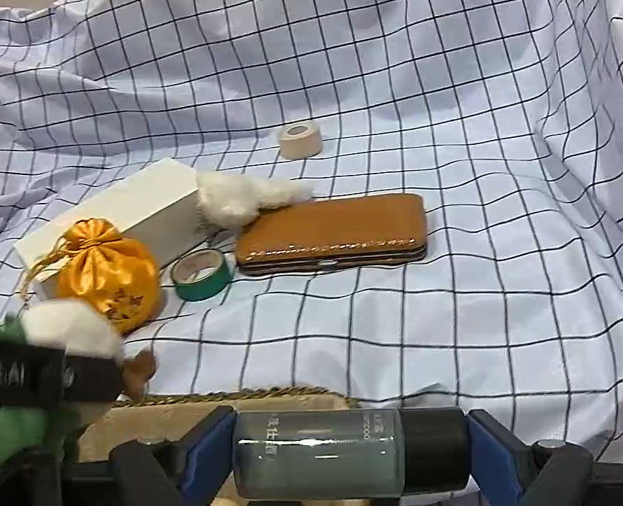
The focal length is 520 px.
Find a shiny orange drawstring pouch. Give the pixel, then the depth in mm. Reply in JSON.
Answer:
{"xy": [108, 278], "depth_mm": 358}

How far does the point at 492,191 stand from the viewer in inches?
17.25

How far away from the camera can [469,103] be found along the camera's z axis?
54.3 cm

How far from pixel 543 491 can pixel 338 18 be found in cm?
57.7

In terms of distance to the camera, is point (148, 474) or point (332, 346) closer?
point (148, 474)

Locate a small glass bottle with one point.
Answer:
(321, 454)

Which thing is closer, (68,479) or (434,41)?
(68,479)

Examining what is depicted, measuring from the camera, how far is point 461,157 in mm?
508

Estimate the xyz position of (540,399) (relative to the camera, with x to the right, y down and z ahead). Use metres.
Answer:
(0.135, 0.086, 0.279)

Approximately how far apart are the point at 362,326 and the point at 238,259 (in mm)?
124

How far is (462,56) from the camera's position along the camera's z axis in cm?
52.8

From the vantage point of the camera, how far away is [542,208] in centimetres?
38.8

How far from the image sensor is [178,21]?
1.868 ft

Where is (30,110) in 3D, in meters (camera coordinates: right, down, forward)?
(-0.368, -0.189, 0.595)

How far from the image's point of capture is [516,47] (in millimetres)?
514

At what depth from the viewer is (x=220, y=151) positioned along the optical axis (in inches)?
24.34

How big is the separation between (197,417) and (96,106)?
0.451 metres

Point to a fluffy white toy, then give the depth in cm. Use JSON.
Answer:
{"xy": [241, 197], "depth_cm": 42.1}

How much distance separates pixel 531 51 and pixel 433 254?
0.975ft

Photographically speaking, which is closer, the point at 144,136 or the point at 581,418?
the point at 581,418
